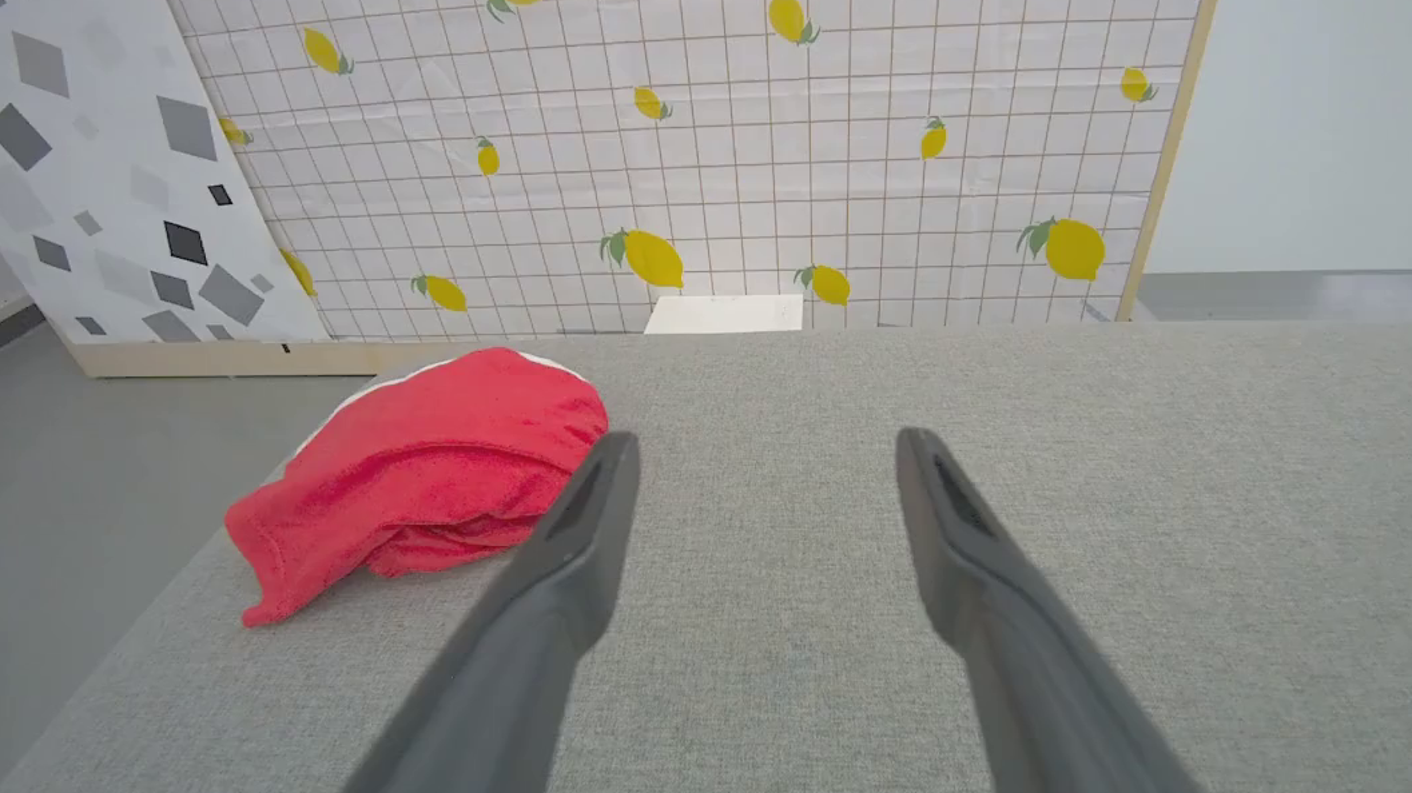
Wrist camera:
Q: What's the overall length of the garment?
A: Best guess, 0.176m.
Q: Camera-to-garment range?
A: 0.270m or so.
